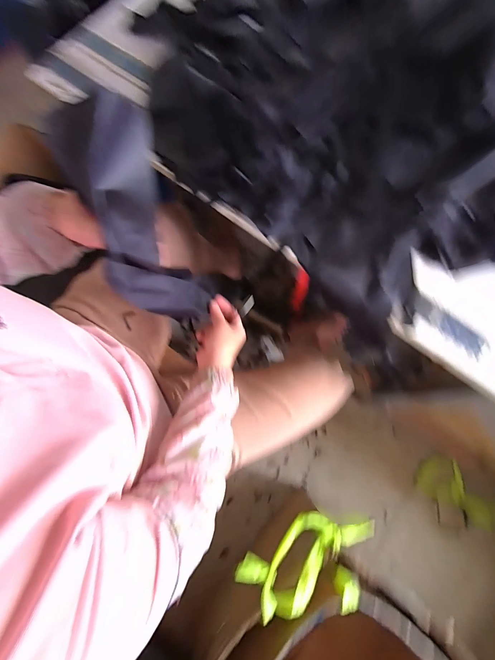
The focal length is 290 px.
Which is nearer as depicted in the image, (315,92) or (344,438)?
(315,92)

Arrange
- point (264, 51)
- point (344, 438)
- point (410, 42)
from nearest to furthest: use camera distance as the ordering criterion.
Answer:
point (410, 42) < point (264, 51) < point (344, 438)

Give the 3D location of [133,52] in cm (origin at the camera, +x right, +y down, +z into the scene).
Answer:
(-24.0, -58.4, 60.2)

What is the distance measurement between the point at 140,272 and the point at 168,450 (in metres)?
0.23

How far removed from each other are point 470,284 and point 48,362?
1.990ft

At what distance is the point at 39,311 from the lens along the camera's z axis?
0.33 meters

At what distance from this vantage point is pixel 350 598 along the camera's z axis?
0.55 m

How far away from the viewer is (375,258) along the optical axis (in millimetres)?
462

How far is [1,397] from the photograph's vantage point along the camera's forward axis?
225mm

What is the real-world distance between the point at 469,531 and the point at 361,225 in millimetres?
1186

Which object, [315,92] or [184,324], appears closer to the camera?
[315,92]

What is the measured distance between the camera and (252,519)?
39.70 inches

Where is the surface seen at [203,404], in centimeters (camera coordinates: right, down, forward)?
(-6.2, 10.4, 40.1)

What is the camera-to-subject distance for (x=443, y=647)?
528mm

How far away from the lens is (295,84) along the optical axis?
434mm

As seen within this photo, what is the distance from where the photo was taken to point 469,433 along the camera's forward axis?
34.31 inches

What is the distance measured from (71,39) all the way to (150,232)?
66.9 cm

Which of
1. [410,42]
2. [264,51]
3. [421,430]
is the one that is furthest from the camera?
[421,430]

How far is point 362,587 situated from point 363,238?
2.205 ft

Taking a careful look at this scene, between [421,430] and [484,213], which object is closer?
[484,213]

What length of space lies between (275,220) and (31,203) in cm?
33.4

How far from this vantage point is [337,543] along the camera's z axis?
0.62 meters

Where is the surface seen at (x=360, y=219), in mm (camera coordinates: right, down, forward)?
(184, -181, 467)
